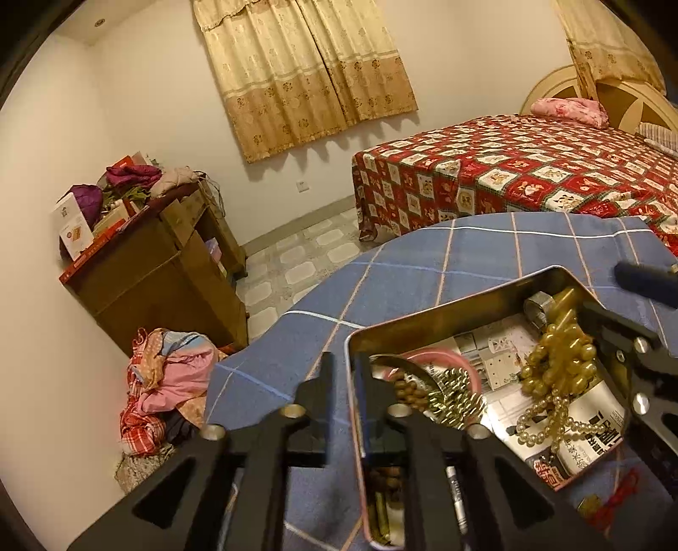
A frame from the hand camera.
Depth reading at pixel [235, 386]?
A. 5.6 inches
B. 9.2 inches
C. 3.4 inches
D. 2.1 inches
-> B.
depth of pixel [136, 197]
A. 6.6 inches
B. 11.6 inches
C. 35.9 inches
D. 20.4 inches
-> C.
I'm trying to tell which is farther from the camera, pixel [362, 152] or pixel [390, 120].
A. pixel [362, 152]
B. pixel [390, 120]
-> B.
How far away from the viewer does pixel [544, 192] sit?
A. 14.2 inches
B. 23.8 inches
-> A.
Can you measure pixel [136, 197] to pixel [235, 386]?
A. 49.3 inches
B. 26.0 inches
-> A.
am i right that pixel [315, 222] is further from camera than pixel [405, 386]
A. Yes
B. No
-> A.
